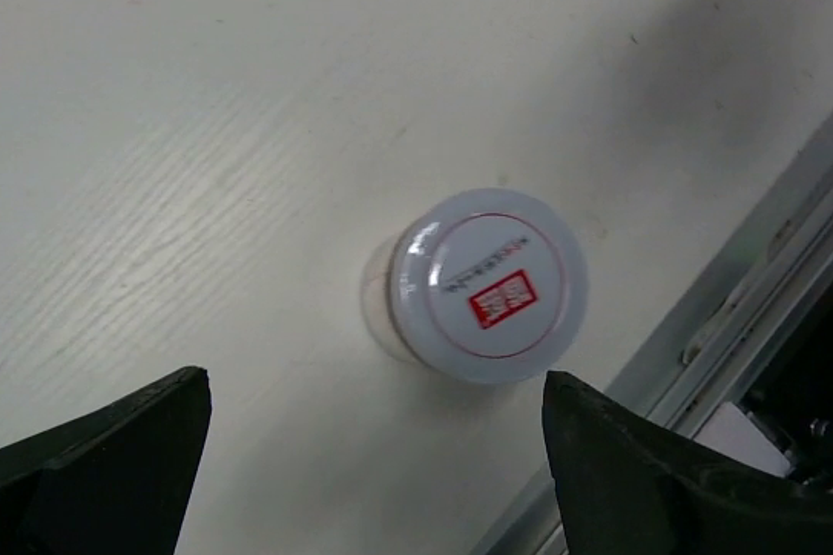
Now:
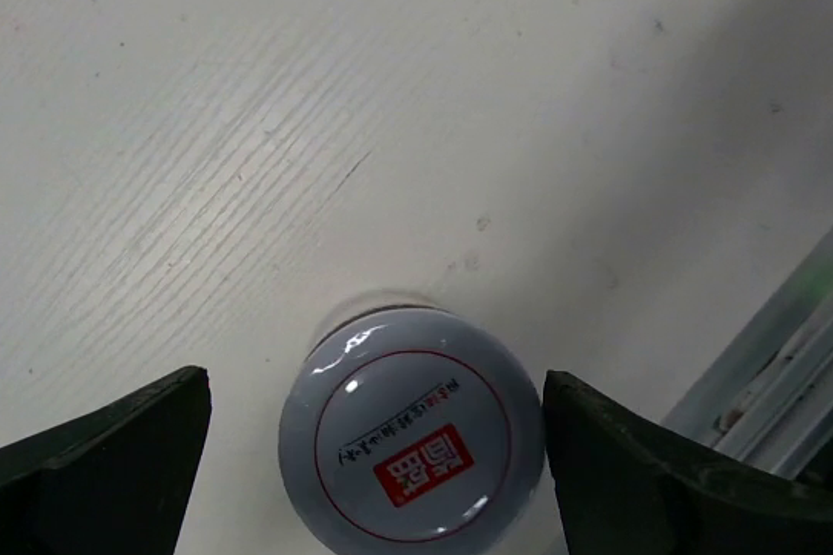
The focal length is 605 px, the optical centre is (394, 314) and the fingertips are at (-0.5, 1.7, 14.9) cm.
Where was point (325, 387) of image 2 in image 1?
[424, 255]
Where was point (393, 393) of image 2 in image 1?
[481, 244]
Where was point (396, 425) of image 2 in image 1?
[483, 268]
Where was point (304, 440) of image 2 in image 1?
[417, 292]
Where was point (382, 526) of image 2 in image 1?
[476, 344]
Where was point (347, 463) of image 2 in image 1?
[449, 294]
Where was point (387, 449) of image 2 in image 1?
[477, 285]
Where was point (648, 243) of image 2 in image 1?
[625, 202]
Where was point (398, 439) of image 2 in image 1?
[485, 278]
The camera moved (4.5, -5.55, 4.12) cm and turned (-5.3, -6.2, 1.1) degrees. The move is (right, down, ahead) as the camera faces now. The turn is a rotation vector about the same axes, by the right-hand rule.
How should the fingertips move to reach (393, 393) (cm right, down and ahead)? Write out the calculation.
Match in image 1: (481, 244)
Lens distortion: small
Corrected for the turn = (481, 244) rotated by (5.3, 6.2, -1.1) degrees = (549, 182)
Parallax in y = 182 - 393 = -211 px
Pixels from centre = 182 - 314 = -132 px
Depth = (focal length * move down - pixels from centre * move ahead) / parallax = (605 * (-5.55) - (-132) * 4.12) / (-211) = (-3357.75 - (-543.84)) / (-211) = -2813.91 / (-211) = 13.3 cm
Right of the camera = (x - centre x) * depth / focal length = (393 - 394) * 13.3 / 605 = 0.0 cm
Down from the camera = (y - centre y) * depth / focal length = (393 - 314) * 13.3 / 605 = 1.7 cm
From the fingertips = (right, down, depth) - fingertips = (0.0, 1.7, 13.3) - (-0.5, 1.7, 14.9) = (0.5, 0.0, -1.6) cm
Would the fingertips close on that exact spot? maybe
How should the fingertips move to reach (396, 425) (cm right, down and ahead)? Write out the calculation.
Match in image 1: (483, 268)
Lens distortion: small
Corrected for the turn = (483, 268) rotated by (5.3, 6.2, -1.1) degrees = (551, 207)
Parallax in y = 207 - 425 = -218 px
Pixels from centre = 207 - 314 = -107 px
Depth = (focal length * move down - pixels from centre * move ahead) / parallax = (605 * (-5.55) - (-107) * 4.12) / (-218) = (-3357.75 - (-440.84)) / (-218) = -2916.91 / (-218) = 13.4 cm
Right of the camera = (x - centre x) * depth / focal length = (396 - 394) * 13.4 / 605 = 0.0 cm
Down from the camera = (y - centre y) * depth / focal length = (425 - 314) * 13.4 / 605 = 2.5 cm
From the fingertips = (right, down, depth) - fingertips = (0.0, 2.5, 13.4) - (-0.5, 1.7, 14.9) = (0.5, 0.8, -1.5) cm
Would the fingertips close on that exact spot? yes
